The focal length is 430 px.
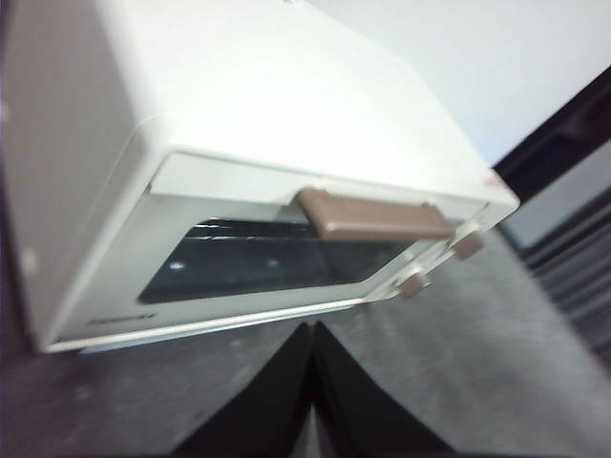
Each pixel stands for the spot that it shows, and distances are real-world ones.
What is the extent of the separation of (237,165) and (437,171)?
18.3 cm

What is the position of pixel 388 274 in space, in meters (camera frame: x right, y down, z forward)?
(0.074, 0.044, 0.425)

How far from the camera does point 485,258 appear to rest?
0.857 metres

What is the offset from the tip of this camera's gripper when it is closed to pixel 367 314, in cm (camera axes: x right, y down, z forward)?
(6.3, 7.1, 38.8)

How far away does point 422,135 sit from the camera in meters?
0.347

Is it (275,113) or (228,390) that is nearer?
(275,113)

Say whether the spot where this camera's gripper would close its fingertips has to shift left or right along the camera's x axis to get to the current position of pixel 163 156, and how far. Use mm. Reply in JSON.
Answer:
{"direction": "left", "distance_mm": 55}

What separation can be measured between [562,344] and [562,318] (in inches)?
4.33

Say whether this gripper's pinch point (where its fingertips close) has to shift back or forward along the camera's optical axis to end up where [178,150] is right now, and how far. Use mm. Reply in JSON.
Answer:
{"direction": "forward", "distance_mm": 36}

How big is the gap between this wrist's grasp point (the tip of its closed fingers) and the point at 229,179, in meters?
0.090

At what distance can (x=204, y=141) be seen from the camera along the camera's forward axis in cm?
16.5

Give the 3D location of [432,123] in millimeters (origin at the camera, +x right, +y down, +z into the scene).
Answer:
(107, -95, 388)

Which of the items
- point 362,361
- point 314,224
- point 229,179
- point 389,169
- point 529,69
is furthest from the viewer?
point 529,69

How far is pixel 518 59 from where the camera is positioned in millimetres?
1021

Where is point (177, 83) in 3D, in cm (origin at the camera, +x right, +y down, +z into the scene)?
(-5.5, -5.9, 17.6)

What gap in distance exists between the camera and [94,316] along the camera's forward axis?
243 mm

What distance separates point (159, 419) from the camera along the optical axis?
11.63 inches

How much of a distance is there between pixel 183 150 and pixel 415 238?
0.161 meters

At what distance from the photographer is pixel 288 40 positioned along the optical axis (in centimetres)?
29.1

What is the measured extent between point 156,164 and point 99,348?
0.566ft

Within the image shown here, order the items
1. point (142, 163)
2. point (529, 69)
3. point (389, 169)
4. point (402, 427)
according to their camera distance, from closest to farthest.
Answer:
point (402, 427), point (142, 163), point (389, 169), point (529, 69)

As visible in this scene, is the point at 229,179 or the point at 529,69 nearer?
the point at 229,179

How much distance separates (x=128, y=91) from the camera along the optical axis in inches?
6.43

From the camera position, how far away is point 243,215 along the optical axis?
0.715 ft

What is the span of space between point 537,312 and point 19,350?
847mm

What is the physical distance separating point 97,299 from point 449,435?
0.396m

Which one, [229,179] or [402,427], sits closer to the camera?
[402,427]
